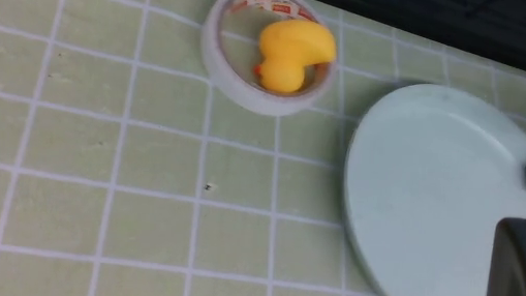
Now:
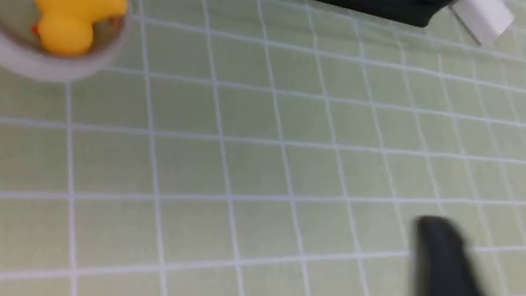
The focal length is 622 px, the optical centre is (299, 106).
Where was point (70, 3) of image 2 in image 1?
[289, 50]
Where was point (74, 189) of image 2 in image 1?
[276, 209]
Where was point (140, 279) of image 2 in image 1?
out of view
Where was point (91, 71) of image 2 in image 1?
[297, 109]
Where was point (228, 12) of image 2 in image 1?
[416, 68]
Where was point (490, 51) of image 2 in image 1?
out of view
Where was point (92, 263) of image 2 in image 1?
[285, 277]
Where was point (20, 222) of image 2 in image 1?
[232, 230]
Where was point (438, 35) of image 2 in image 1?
out of view
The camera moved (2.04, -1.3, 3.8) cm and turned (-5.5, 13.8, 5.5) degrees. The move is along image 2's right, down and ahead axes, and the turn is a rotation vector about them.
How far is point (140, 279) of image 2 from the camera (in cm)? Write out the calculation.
Same point in image 1: out of view, so can't triangulate
Estimated depth ≈ 35.6 cm
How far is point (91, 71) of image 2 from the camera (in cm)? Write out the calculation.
Same point in image 1: (297, 109)
Lens distortion: small
Without the rotation = (297, 109) rotated by (5.5, -13.8, -5.5) degrees = (141, 56)
Parallax in x = 141 − 91 = 50 px
Pixels from centre = 141 − 299 = -158 px
Depth = (focal length × move right − pixels from centre × move ahead) / parallax = (622 × 2.04 − (-158) × 3.8) / 50 = (1268.88 − (-600.4)) / 50 = 1869.28 / 50 = 37.4 cm
